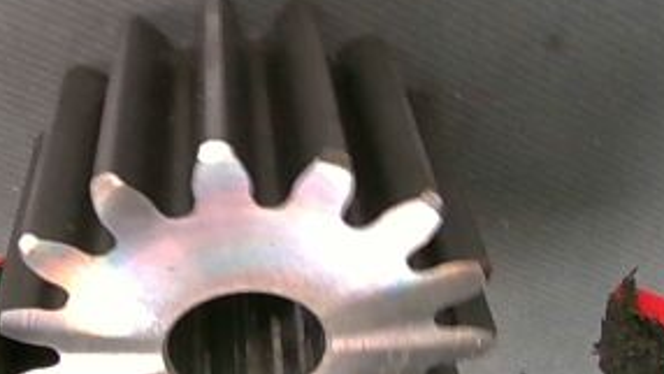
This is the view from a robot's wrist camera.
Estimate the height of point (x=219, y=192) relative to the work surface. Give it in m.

approx. 0.031 meters

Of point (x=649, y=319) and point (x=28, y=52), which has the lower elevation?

point (x=28, y=52)

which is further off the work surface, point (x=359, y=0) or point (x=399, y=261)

point (x=399, y=261)

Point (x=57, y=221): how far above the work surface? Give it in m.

approx. 0.028 meters

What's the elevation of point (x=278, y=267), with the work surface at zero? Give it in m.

approx. 0.032 meters

